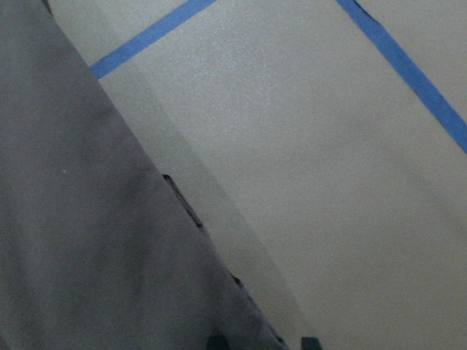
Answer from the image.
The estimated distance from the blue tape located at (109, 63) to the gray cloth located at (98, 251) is 11 centimetres.
